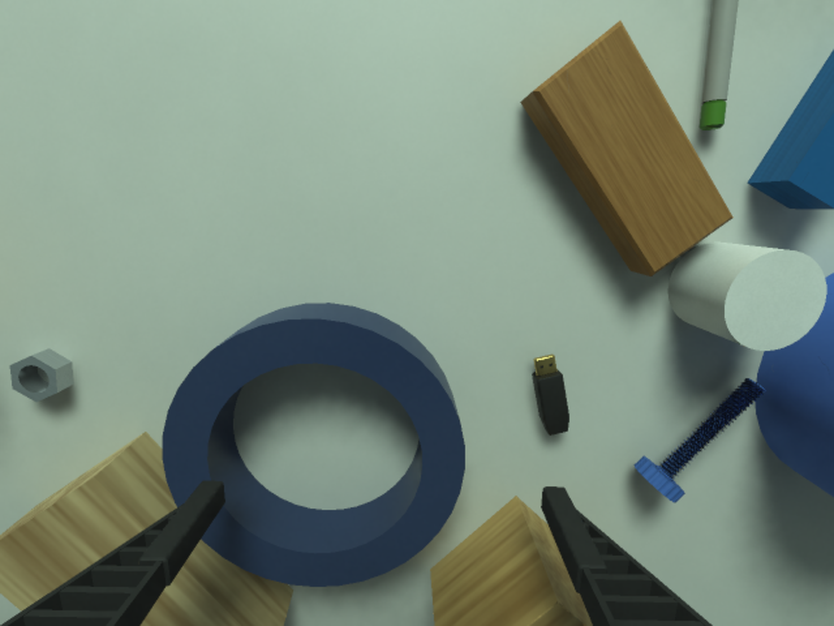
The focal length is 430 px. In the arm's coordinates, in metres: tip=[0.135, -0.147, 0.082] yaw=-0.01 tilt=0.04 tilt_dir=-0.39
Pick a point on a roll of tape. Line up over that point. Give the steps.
Roll of tape: at (287, 526)
Spot straight below the gripper: (387, 433)
Offset right in the picture ≈ -0.040 m
Offset up in the picture ≈ -0.032 m
Picture right, in the arm's axes = (cos(yaw), sin(yaw)) = (cos(-0.01), sin(-0.01)) = (1.000, -0.010)
Picture up, in the arm's axes = (-sin(yaw), cos(yaw)) = (0.010, 1.000)
Move = offset right * picture right + offset up * picture up = -0.040 * (1.000, -0.010) + (-0.032) * (0.010, 1.000) = (-0.040, -0.032) m
Target = tip + move = (0.135, -0.147) + (-0.040, -0.032) = (0.095, -0.179) m
Distance to move = sqrt((-0.040)^2 + (-0.032)^2) = 0.051 m
Lined up before the move (within 0.02 m)? 0.051 >= 0.02, so no
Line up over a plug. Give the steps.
Plug: at (550, 395)
Spot straight below the gripper: (387, 433)
Offset right in the picture ≈ 0.063 m
Offset up in the picture ≈ 0.022 m
Picture right, in the arm's axes = (cos(yaw), sin(yaw)) = (cos(-0.01), sin(-0.01)) = (1.000, -0.010)
Picture up, in the arm's axes = (-sin(yaw), cos(yaw)) = (0.010, 1.000)
Move = offset right * picture right + offset up * picture up = 0.063 * (1.000, -0.010) + 0.022 * (0.010, 1.000) = (0.063, 0.021) m
Target = tip + move = (0.135, -0.147) + (0.063, 0.021) = (0.198, -0.126) m
Distance to move = sqrt(0.063^2 + 0.021^2) = 0.066 m
Lined up before the move (within 0.02 m)? 0.066 >= 0.02, so no
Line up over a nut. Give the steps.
Nut: at (34, 381)
Spot straight below the gripper: (387, 433)
Offset right in the picture ≈ -0.134 m
Offset up in the picture ≈ 0.025 m
Picture right, in the arm's axes = (cos(yaw), sin(yaw)) = (cos(-0.01), sin(-0.01)) = (1.000, -0.010)
Picture up, in the arm's axes = (-sin(yaw), cos(yaw)) = (0.010, 1.000)
Move = offset right * picture right + offset up * picture up = -0.134 * (1.000, -0.010) + 0.025 * (0.010, 1.000) = (-0.134, 0.026) m
Target = tip + move = (0.135, -0.147) + (-0.134, 0.026) = (0.001, -0.121) m
Distance to move = sqrt((-0.134)^2 + 0.026^2) = 0.136 m
Lined up before the move (within 0.02 m)? 0.136 >= 0.02, so no
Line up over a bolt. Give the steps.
Bolt: at (699, 441)
Spot straight below the gripper: (387, 433)
Offset right in the picture ≈ 0.123 m
Offset up in the picture ≈ 0.003 m
Picture right, in the arm's axes = (cos(yaw), sin(yaw)) = (cos(-0.01), sin(-0.01)) = (1.000, -0.010)
Picture up, in the arm's axes = (-sin(yaw), cos(yaw)) = (0.010, 1.000)
Move = offset right * picture right + offset up * picture up = 0.123 * (1.000, -0.010) + 0.003 * (0.010, 1.000) = (0.123, 0.002) m
Target = tip + move = (0.135, -0.147) + (0.123, 0.002) = (0.258, -0.145) m
Distance to move = sqrt(0.123^2 + 0.002^2) = 0.123 m
Lined up before the move (within 0.02 m)? 0.123 >= 0.02, so no
